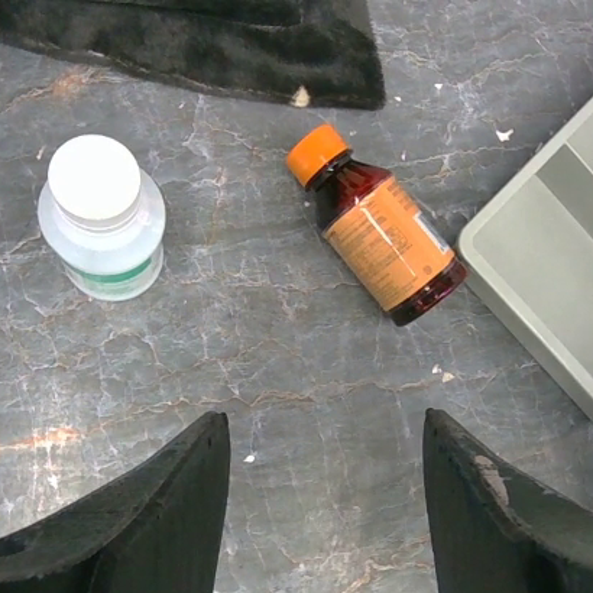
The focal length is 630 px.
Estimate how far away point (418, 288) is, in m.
0.287
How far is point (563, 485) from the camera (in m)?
0.340
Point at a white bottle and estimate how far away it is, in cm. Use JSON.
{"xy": [99, 201], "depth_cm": 20.1}
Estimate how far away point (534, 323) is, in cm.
30.8
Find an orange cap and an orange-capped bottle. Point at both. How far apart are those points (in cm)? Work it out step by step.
Orange cap: at (320, 145), depth ≈ 28.9 cm
Orange-capped bottle: at (379, 235), depth ≈ 28.5 cm
Difference across the image ≈ 5.0 cm
Depth difference = 28.9 − 28.5 = 0.4 cm
Distance = √(difference across the image² + depth difference²) = √(5.0² + 0.4²) = 5.0 cm
